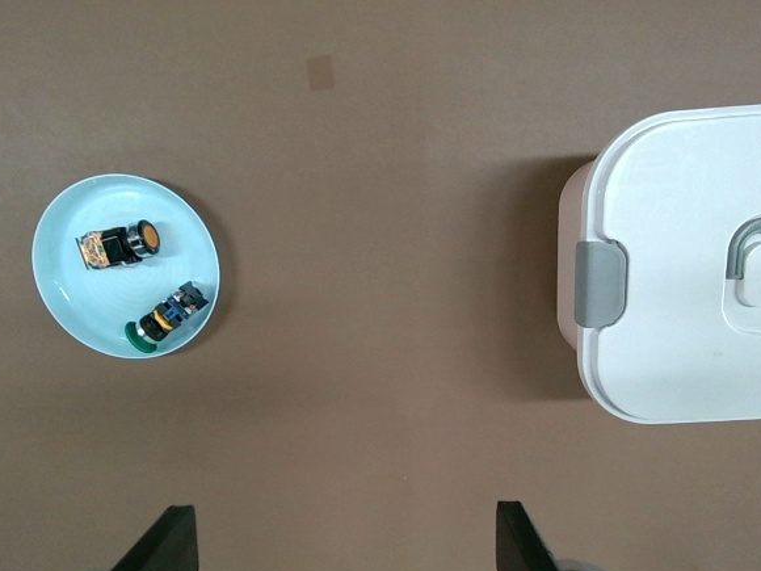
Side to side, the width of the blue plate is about 18.3 cm.
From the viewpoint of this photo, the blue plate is 52.4 cm away.
